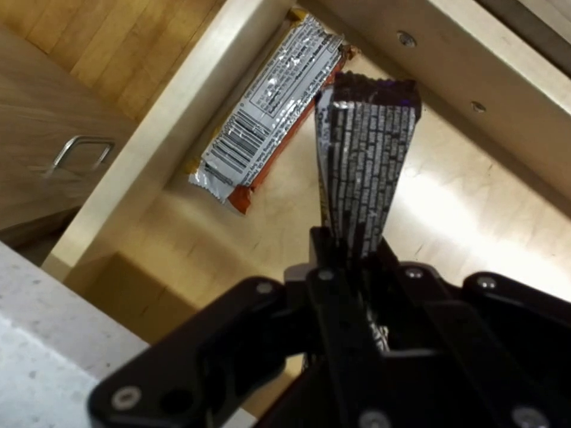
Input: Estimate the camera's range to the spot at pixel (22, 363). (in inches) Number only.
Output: 5.4
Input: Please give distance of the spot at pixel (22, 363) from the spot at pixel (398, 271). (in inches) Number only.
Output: 4.8
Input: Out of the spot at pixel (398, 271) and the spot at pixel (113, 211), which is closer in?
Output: spot at pixel (398, 271)
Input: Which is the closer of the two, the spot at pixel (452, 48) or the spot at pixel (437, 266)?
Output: spot at pixel (452, 48)
